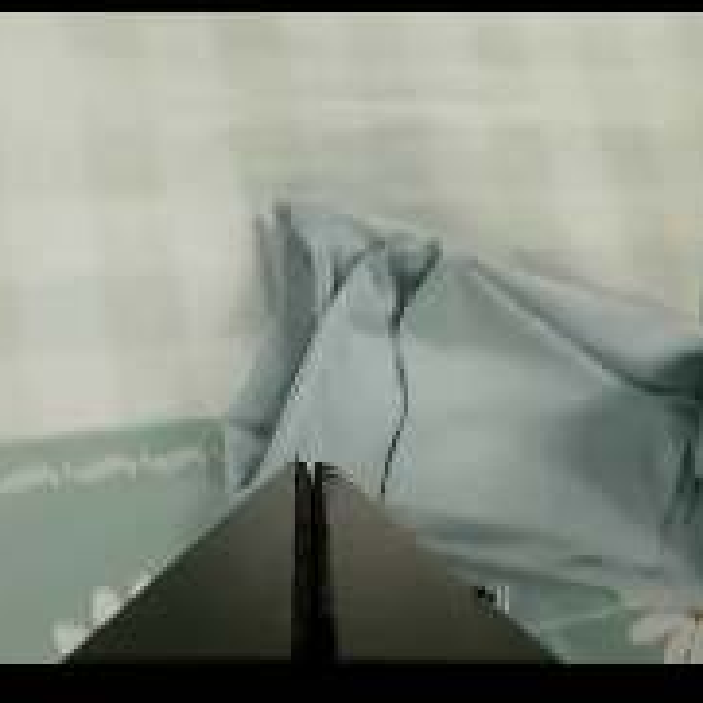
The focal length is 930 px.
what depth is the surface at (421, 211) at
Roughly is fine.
about 521 millimetres
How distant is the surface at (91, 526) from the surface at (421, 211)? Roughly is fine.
about 244 millimetres
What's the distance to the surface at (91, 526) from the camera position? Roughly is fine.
about 418 millimetres
